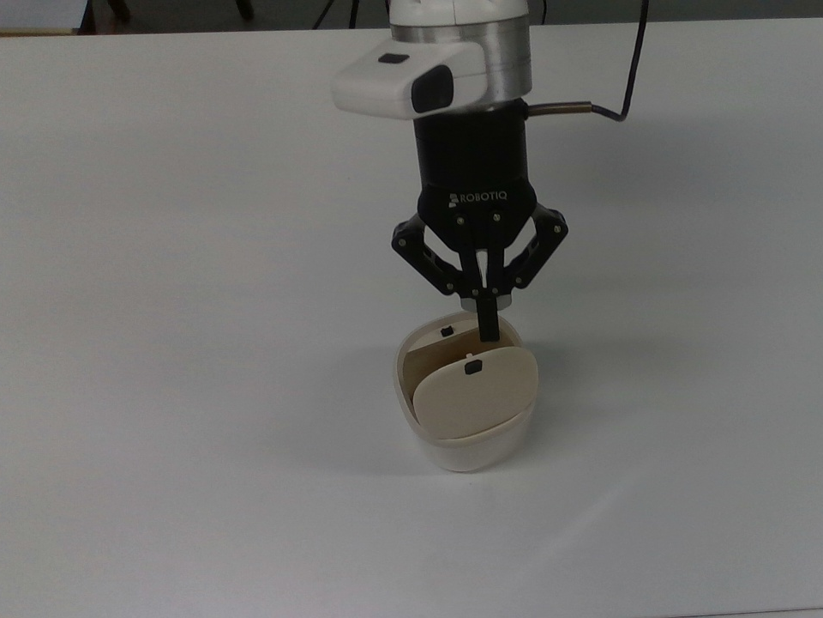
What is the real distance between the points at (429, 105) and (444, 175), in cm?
6.3
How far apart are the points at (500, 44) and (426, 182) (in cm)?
10.4
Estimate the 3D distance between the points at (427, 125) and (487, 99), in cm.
4.6
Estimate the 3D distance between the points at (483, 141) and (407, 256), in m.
0.106
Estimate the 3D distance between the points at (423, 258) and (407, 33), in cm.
15.4
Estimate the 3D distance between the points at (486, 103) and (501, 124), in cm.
1.6
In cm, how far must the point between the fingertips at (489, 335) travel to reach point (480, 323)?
2.1
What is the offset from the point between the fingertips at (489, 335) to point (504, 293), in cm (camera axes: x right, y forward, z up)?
1.3, -2.9, 3.2
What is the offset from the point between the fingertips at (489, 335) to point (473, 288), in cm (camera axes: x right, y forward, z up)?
-1.0, -3.2, 3.5
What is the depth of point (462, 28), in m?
0.447
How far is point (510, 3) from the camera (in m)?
0.456
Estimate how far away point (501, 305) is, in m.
0.570
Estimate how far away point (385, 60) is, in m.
0.453
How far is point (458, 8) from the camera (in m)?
0.443
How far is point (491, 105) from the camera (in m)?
0.485
